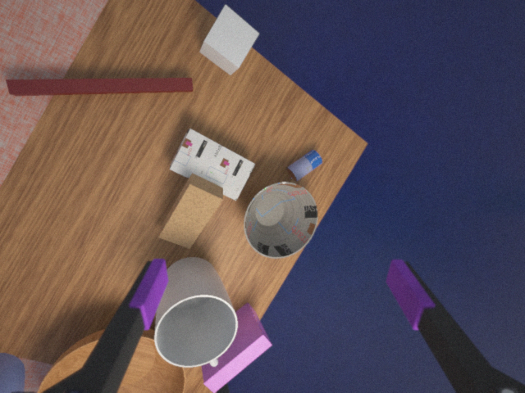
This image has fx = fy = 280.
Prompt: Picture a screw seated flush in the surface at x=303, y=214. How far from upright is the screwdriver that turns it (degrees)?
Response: About 60 deg

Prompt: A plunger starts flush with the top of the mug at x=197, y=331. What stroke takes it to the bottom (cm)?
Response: About 11 centimetres

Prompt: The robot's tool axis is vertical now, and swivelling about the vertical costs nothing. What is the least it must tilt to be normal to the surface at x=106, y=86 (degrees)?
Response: About 0 deg

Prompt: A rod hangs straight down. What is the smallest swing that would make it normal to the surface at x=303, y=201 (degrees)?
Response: About 62 deg

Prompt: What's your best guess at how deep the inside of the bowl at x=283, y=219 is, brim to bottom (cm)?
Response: About 5 centimetres

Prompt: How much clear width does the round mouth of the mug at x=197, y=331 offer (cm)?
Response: About 9 centimetres

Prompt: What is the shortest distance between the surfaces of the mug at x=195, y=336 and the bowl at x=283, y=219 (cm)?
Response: About 6 centimetres

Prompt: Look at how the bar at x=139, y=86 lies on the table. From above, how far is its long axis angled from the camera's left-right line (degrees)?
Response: About 4 deg

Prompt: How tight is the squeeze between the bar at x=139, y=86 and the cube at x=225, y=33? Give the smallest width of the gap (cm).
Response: About 4 centimetres

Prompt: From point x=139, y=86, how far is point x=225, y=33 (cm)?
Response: About 12 centimetres

